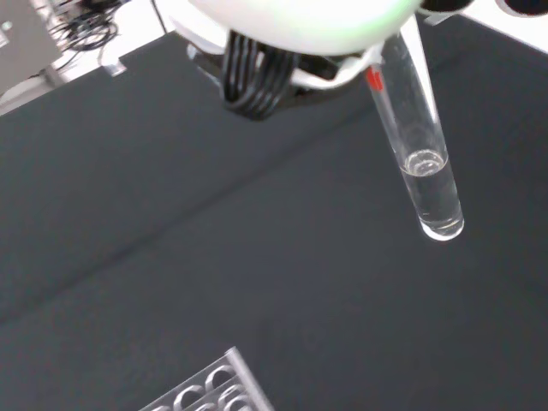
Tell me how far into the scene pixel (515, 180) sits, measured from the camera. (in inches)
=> 20.4
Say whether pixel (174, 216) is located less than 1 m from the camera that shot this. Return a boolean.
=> True
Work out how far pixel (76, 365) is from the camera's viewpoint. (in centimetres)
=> 45.9
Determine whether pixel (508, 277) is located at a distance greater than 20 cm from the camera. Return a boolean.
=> True
